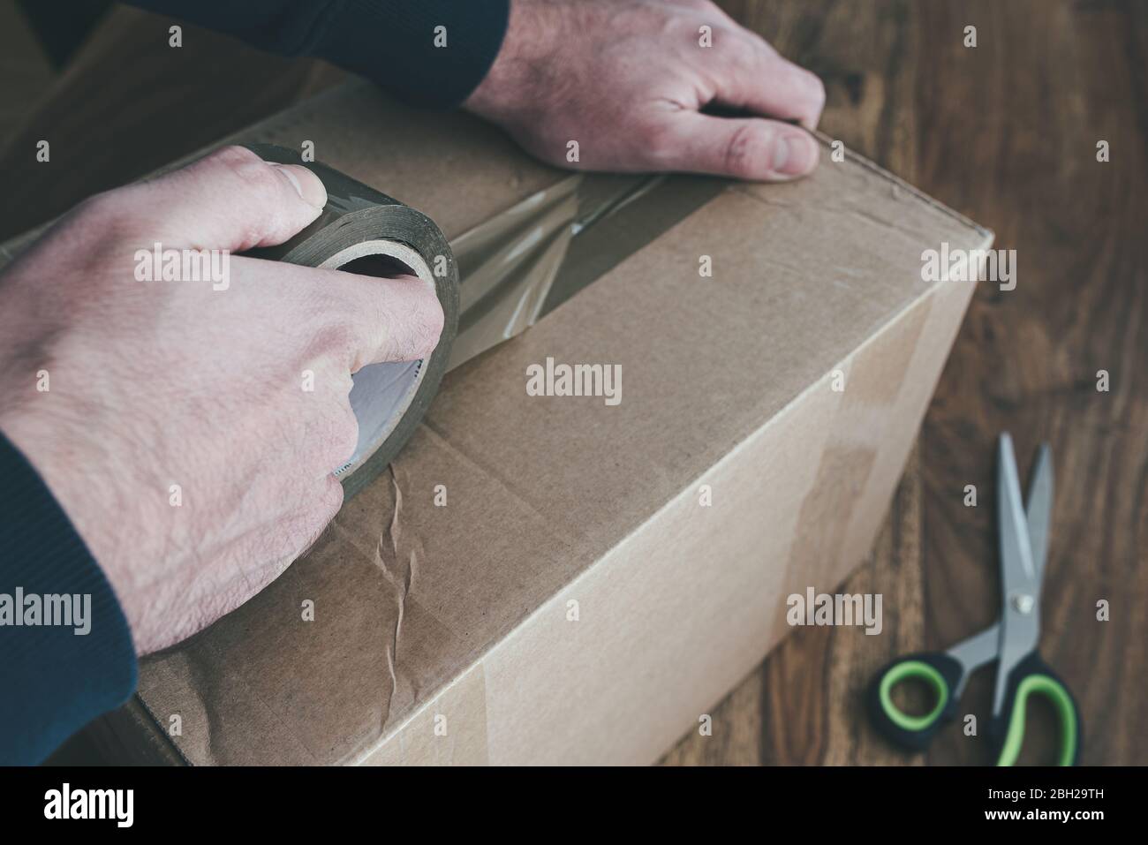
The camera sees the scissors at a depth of 75.4 cm.
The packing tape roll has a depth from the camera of 55.9 cm.
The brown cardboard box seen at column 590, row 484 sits 57.4 cm from the camera.
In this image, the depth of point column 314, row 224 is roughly 52.9 cm.
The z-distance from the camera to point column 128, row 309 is 48.5 cm.
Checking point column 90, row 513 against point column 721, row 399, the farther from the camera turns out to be point column 721, row 399.
